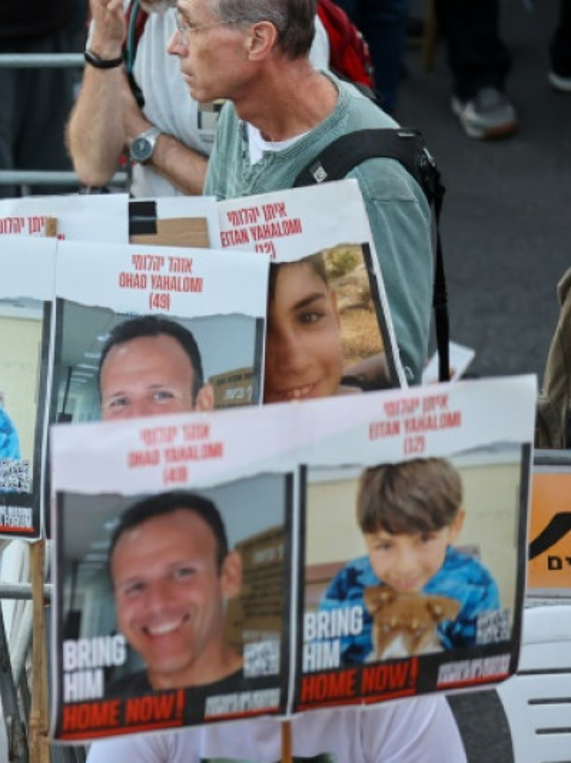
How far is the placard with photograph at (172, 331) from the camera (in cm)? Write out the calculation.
Endpoints: (53, 334), (264, 334)
Real span ≈ 34.2 cm
Span in the image = 264 − 53 = 211 px
Focal length ≈ 3860 px
Depth = focal length × real span ÷ span in the image = 3860 × 34.2 ÷ 211 = 625.6 cm
